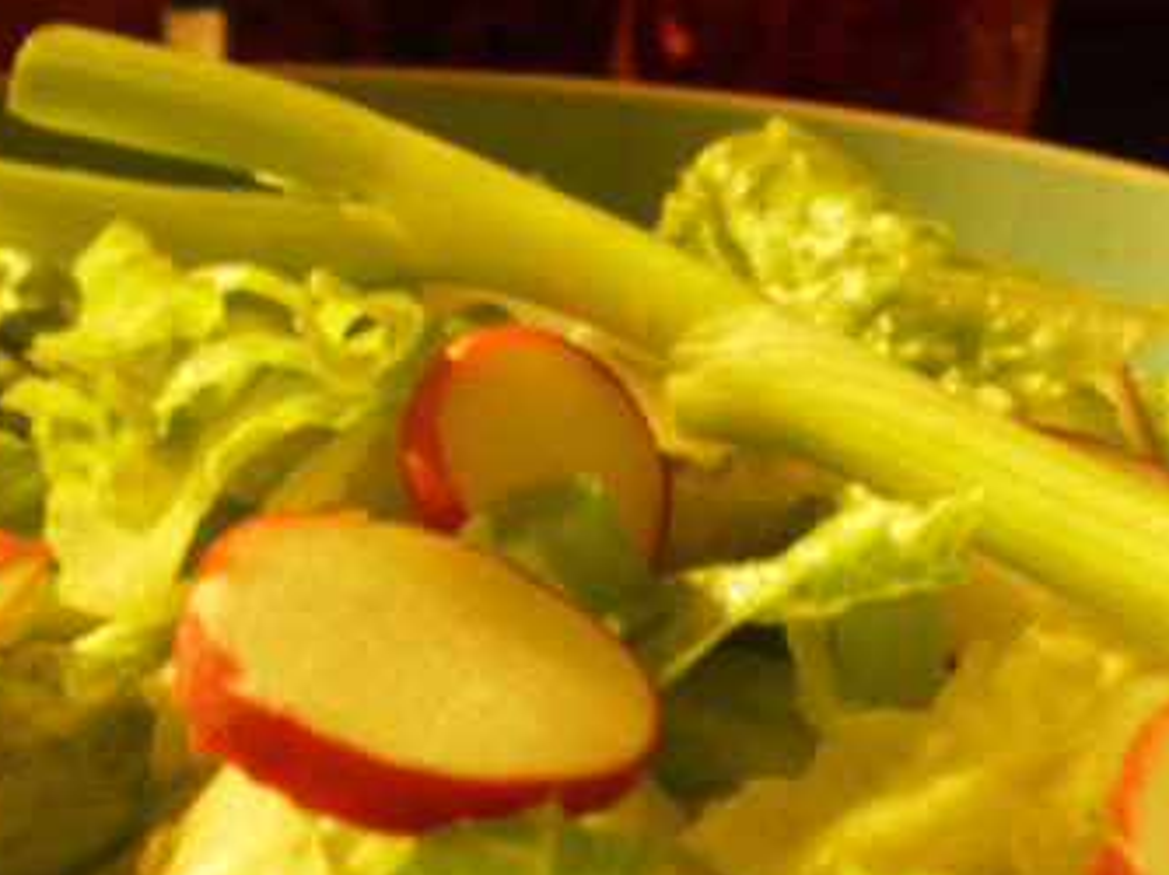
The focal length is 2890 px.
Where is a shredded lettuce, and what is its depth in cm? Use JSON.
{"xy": [897, 274], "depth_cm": 26.2}
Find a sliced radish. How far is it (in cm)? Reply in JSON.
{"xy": [404, 677], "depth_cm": 19.6}
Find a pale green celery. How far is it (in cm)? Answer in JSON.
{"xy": [376, 173], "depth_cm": 24.9}
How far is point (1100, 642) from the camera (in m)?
0.21
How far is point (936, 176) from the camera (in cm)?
32.6
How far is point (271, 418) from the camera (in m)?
0.23
